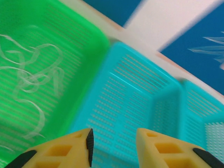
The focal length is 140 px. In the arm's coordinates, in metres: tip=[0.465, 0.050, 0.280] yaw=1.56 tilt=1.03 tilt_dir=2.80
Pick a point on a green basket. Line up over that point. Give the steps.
Green basket: pixel (87, 38)
Going straight down, the gripper lands at: (58, 151)
Offset right in the image: about 0.022 m
Offset up in the image: about 0.283 m
Image right, in the arm's axes = (cos(yaw), sin(yaw)) = (cos(1.56), sin(1.56)) = (0.011, 1.000)
Image up, in the arm's axes = (-sin(yaw), cos(yaw)) = (-1.000, 0.011)
Move = offset right * image right + offset up * image up = 0.022 * (0.011, 1.000) + 0.283 * (-1.000, 0.011) = (-0.283, 0.025) m
Goal = tip + move = (0.465, 0.050) + (-0.283, 0.025) = (0.182, 0.075) m
Length of the move = sqrt((-0.283)^2 + 0.025^2) = 0.284 m
Lined up before moving (within 0.02 m)? 0.284 >= 0.02, so no
